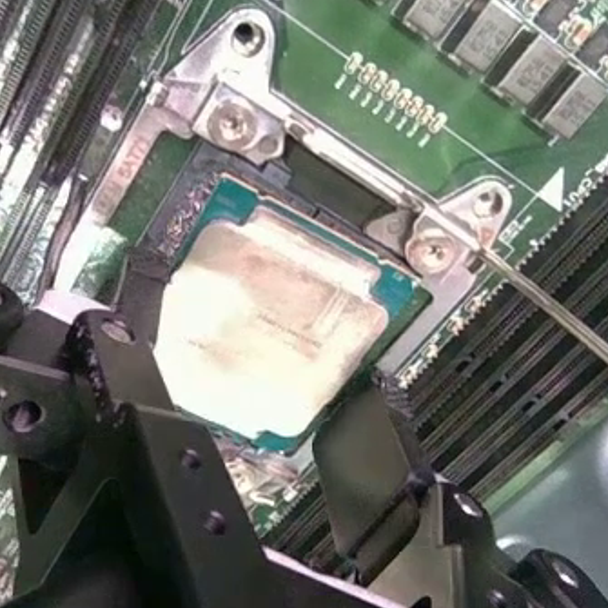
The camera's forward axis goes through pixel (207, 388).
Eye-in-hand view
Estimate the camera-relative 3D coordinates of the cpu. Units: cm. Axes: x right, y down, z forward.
1.4, -1.4, 14.7
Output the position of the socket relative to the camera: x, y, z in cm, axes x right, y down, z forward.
0.4, -4.6, 12.8
